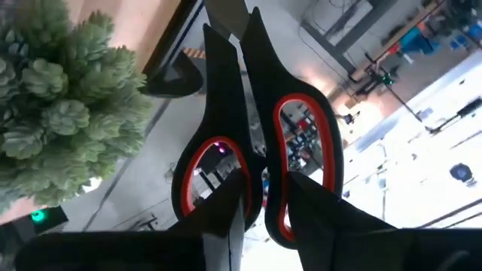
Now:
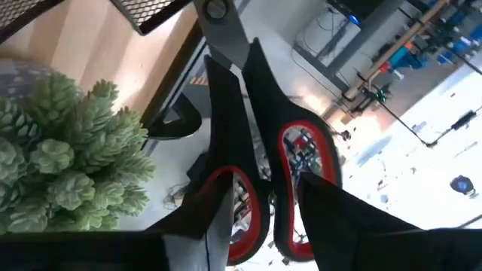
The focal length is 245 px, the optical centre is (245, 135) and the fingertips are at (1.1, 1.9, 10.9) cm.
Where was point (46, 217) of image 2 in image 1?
[40, 141]
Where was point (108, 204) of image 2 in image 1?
[103, 136]
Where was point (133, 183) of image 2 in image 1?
[130, 122]
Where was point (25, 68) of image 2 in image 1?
out of view
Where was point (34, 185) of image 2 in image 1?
[28, 111]
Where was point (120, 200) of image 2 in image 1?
[116, 134]
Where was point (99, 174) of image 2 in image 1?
[94, 106]
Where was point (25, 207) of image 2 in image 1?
[19, 128]
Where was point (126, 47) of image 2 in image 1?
out of view
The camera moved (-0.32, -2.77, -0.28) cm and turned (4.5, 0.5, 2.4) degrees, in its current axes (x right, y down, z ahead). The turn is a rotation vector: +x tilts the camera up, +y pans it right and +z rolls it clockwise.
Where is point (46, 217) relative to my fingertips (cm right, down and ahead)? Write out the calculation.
Match in image 1: (40, 141)
Lens distortion: small
Corrected for the turn = (40, 141) rotated by (-4.5, -0.5, -2.4) degrees = (36, 169)
Disparity in y = 169 - 217 = -48 px
Pixels from centre = 169 - 135 = 34 px
Depth = (focal length * move down - pixels from centre * move ahead) / disparity = (245 * (-2.77) - 34 * (-0.28)) / (-48) = (-678.65 - (-9.52)) / (-48) = -669.13 / (-48) = 13.9 cm
Right of the camera ≈ -11.5 cm
Down from the camera ≈ 4.7 cm
From the fingertips = (right, down, depth) - fingertips = (-11.5, 4.7, 13.9) - (1.1, 1.9, 10.9) = (-12.6, 2.8, 3.0) cm
Between the fingers? no
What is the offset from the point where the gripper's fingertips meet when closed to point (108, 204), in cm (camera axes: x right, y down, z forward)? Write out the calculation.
Match in image 1: (103, 136)
Lens distortion: small
Corrected for the turn = (103, 136) rotated by (-4.5, -0.5, -2.4) degrees = (100, 161)
Disparity in y = 161 - 204 = -43 px
Pixels from centre = 161 - 135 = 26 px
Depth = (focal length * move down - pixels from centre * move ahead) / disparity = (245 * (-2.77) - 26 * (-0.28)) / (-43) = (-678.65 - (-7.28)) / (-43) = -671.37 / (-43) = 15.6 cm
Right of the camera ≈ -8.9 cm
Down from the camera ≈ 4.4 cm
From the fingertips = (right, down, depth) - fingertips = (-8.9, 4.4, 15.6) - (1.1, 1.9, 10.9) = (-10.0, 2.5, 4.7) cm
Between the fingers? no
